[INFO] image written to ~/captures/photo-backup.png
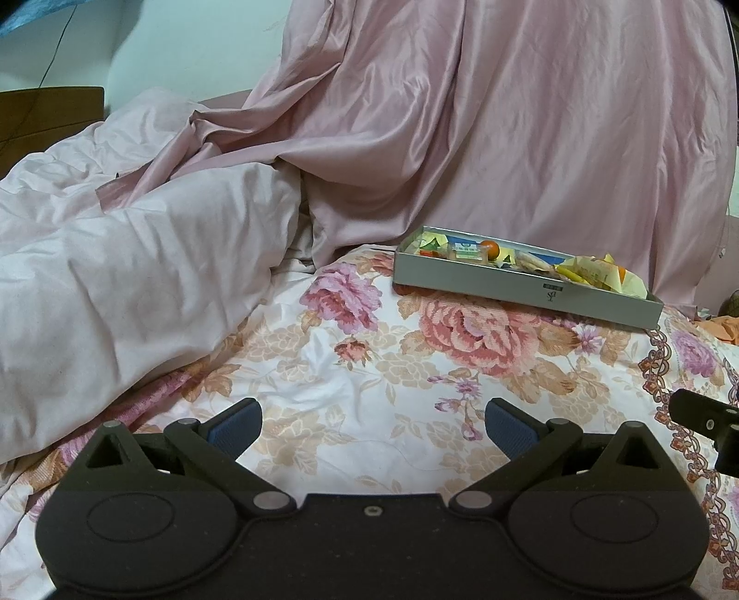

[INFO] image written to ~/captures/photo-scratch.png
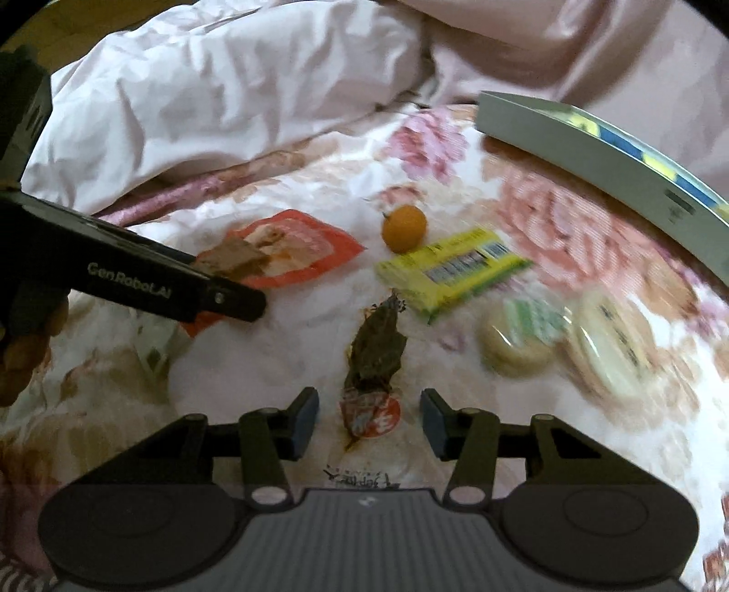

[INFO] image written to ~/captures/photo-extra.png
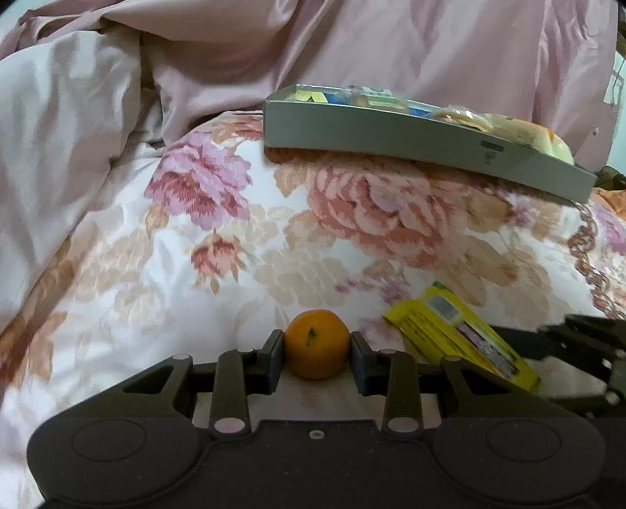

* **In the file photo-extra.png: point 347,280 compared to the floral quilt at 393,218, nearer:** Point 347,280
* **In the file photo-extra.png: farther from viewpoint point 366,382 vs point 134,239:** Point 134,239
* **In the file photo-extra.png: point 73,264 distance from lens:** 181 millimeters
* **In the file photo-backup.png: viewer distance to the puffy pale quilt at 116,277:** 209 millimeters
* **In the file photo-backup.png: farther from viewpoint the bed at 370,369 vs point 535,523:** The bed at 370,369
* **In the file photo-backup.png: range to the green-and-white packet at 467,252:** 391 millimeters
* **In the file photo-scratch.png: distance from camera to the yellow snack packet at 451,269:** 217 millimeters
